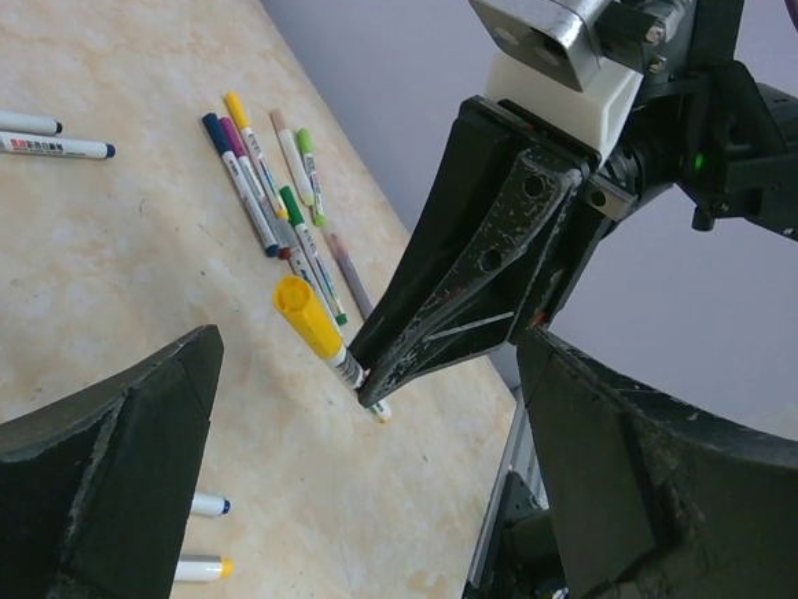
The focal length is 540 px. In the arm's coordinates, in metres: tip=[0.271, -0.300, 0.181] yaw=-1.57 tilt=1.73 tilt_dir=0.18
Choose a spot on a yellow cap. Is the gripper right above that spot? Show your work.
Yellow cap: at (297, 302)
Going straight down, the gripper lands at: (72, 540)
Gap right in the picture ≈ -0.016 m (as if seen from straight overhead; perspective puts the point's pixel right of the landing spot)
Gap up in the picture ≈ 0.012 m
Picture right, in the arm's axes = (cos(yaw), sin(yaw)) = (cos(-1.57), sin(-1.57)) = (0.001, -1.000)
Picture up, in the arm's axes = (-sin(yaw), cos(yaw)) = (1.000, 0.001)
Move = gap right * picture right + gap up * picture up = -0.016 * (0.001, -1.000) + 0.012 * (1.000, 0.001) = (0.012, 0.016) m
Goal = tip + move = (0.271, -0.300) + (0.012, 0.016) = (0.283, -0.284) m
Length of the move = sqrt(0.012^2 + 0.016^2) = 0.02000 m
Lined up (within 0.02 m)? 0.02000 >= 0.02, so no
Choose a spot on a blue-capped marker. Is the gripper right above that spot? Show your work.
Blue-capped marker: at (212, 124)
Going straight down, the gripper lands at: (72, 540)
Gap right in the picture ≈ -0.046 m (as if seen from straight overhead; perspective puts the point's pixel right of the landing spot)
Gap up in the picture ≈ 0.332 m
Picture right, in the arm's axes = (cos(yaw), sin(yaw)) = (cos(-1.57), sin(-1.57)) = (0.001, -1.000)
Picture up, in the arm's axes = (-sin(yaw), cos(yaw)) = (1.000, 0.001)
Move = gap right * picture right + gap up * picture up = -0.046 * (0.001, -1.000) + 0.332 * (1.000, 0.001) = (0.332, 0.046) m
Goal = tip + move = (0.271, -0.300) + (0.332, 0.046) = (0.603, -0.254) m
Length of the move = sqrt(0.332^2 + 0.046^2) = 0.335 m
Lined up (within 0.02 m)? 0.335 >= 0.02, so no
